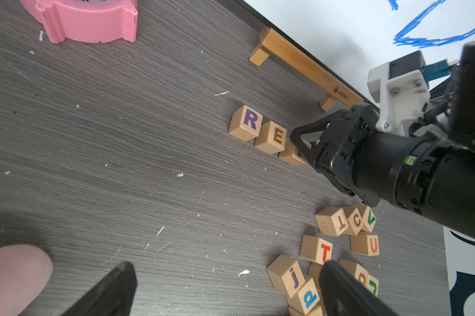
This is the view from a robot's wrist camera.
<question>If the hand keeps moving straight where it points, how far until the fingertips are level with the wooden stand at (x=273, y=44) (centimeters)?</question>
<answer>22.9</answer>
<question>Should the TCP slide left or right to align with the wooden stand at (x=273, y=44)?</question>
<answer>right</answer>
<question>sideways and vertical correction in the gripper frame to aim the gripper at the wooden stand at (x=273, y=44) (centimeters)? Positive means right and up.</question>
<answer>(6.5, 9.6)</answer>
